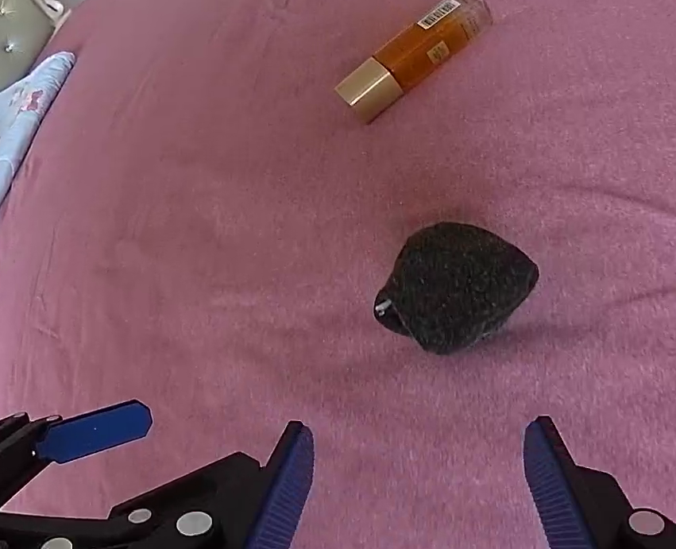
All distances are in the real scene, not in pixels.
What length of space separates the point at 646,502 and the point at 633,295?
9.2 centimetres

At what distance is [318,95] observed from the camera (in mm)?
366

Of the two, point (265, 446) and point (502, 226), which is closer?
point (502, 226)

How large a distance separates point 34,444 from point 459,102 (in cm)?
29.6

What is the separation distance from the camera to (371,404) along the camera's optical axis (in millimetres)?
240

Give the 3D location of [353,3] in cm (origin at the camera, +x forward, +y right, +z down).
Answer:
(40.5, 0.5, -25.2)

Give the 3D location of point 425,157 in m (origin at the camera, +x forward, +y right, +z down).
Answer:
(0.285, 0.051, -0.071)

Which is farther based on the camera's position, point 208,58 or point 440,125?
point 208,58

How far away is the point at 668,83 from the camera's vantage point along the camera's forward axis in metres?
0.21

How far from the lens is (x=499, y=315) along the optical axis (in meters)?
0.18

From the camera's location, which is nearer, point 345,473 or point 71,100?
point 345,473

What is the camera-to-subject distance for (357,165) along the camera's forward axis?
312mm

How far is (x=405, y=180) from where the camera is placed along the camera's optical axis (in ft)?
0.94

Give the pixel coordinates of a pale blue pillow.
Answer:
(1, 146)

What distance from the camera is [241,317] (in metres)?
0.32

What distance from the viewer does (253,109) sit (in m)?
0.41

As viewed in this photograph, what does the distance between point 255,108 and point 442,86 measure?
0.580ft

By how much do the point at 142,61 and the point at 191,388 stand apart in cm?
55.8

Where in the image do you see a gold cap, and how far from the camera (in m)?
(368,90), 0.308 m
